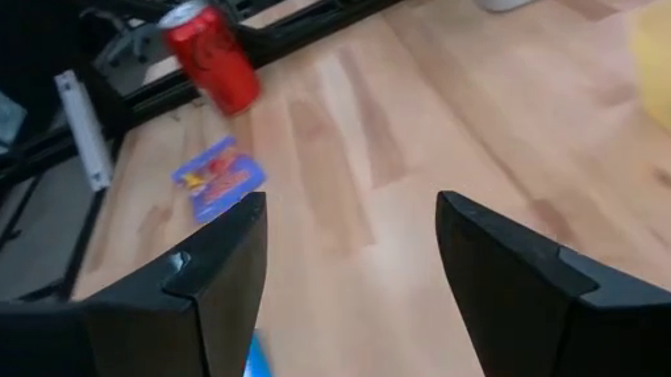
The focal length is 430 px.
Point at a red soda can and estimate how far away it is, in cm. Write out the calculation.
Pixel: (215, 65)
Opposite edges: (180, 6), (243, 111)
Apparent span = √((243 − 180)² + (111 − 6)²) = 122 px
Actual span ≈ 12.7 cm
Depth = focal length × actual span / apparent span = 430 × 12.7 / 122 = 44.8 cm
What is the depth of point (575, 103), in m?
0.310
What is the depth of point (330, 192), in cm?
34.5
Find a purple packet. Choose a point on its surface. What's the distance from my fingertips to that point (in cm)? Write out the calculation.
Where the fingertips would meet: pixel (365, 215), depth ≈ 10.9 cm
Purple packet: pixel (221, 175), depth ≈ 41.2 cm
Forward = object depth − fingertip depth = 41.2 − 10.9 = 30.3 cm
Right of the fingertips ≈ -10.8 cm
Down from the fingertips ≈ 1.3 cm
Distance = √(forward² + right² + down²) = √(30.3² + (-10.8)² + 1.3²) = 32.2 cm
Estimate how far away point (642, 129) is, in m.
0.273
